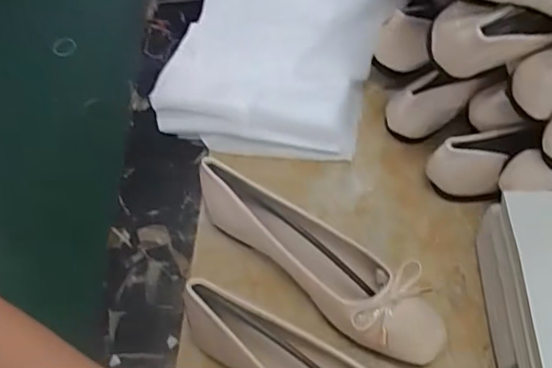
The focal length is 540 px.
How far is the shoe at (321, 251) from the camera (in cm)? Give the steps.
Opposite edges: (202, 206), (447, 334)
Real size across the line of sight ≈ 23.7 cm
Apparent size = sqrt((447 - 202)^2 + (334 - 206)^2) = 276 px
Distance = focal length * real size / apparent size = 540 * 23.7 / 276 = 46.4 cm
